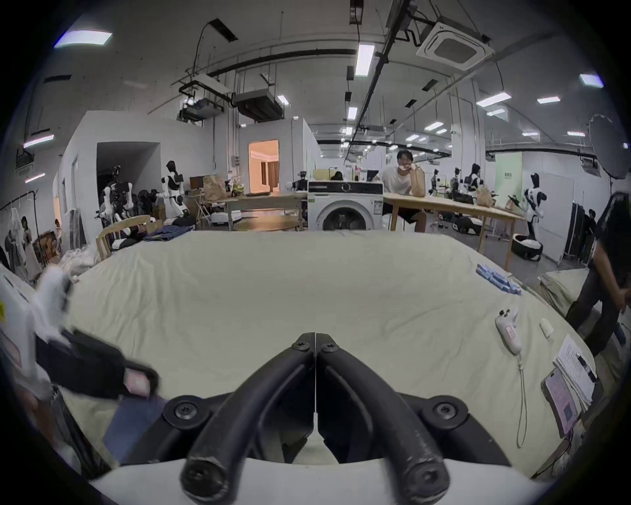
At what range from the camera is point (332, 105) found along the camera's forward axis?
544.8cm

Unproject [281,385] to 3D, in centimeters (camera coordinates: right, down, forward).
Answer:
(-1.4, 5.3, 6.2)

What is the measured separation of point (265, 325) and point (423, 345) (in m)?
0.302

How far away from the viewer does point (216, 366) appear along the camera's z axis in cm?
23.9

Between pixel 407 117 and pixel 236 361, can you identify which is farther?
pixel 407 117

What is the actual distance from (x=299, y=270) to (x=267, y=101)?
5.639 meters

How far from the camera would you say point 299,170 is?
19.091 ft

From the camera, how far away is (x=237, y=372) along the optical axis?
0.235 m

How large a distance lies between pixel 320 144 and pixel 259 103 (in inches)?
128.46

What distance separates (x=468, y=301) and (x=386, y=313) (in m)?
0.253

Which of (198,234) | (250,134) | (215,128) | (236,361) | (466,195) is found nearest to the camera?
(236,361)

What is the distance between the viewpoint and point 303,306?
0.401 meters

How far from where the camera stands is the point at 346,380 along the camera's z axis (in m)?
0.064

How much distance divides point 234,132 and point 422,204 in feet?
21.191

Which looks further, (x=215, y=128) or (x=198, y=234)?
(x=215, y=128)

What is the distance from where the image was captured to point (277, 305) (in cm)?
40.4

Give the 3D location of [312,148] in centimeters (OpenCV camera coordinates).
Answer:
(-11.8, -404.4, 650.9)

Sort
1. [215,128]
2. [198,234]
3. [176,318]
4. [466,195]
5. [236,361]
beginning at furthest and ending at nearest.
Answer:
[215,128] > [466,195] > [198,234] > [176,318] > [236,361]

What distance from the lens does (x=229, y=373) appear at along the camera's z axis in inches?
9.03

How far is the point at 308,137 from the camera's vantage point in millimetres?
5990

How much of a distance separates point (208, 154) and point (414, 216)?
6249mm

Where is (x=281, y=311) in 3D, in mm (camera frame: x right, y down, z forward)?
(-72, 126, 382)

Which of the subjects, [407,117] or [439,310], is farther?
[407,117]
